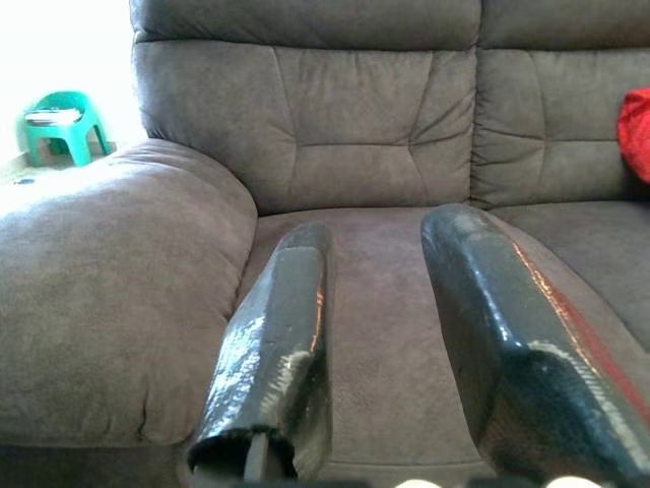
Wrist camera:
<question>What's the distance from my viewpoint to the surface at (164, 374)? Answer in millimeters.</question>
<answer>Depth: 321 mm.</answer>
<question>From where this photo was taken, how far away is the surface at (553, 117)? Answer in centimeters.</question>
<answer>Looks like 85.7 cm.</answer>
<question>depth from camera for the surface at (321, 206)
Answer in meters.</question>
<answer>I'd say 0.809 m.</answer>
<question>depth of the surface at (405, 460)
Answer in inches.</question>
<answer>The depth is 15.1 in.</answer>
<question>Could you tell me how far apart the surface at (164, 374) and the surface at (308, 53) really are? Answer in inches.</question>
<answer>That's roughly 26.2 in.</answer>
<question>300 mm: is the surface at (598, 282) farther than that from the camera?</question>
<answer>Yes</answer>
